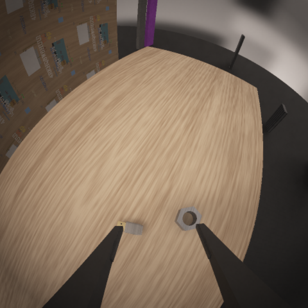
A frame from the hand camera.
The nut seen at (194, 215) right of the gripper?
Yes
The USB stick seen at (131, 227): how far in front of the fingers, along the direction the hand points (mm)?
52 millimeters
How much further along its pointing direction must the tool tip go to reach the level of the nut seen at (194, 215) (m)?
0.067 meters
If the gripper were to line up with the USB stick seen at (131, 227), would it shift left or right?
Left
